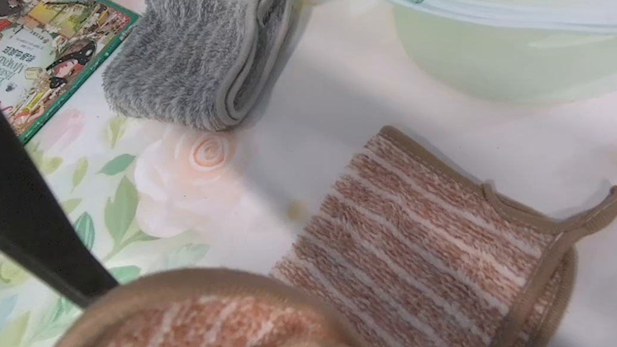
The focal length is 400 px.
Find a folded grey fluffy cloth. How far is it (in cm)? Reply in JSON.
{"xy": [193, 51], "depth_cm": 28.5}
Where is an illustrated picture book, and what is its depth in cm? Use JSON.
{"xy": [40, 39], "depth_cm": 36.9}
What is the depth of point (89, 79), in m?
0.335
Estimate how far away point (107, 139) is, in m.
0.298
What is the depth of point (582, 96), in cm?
21.7
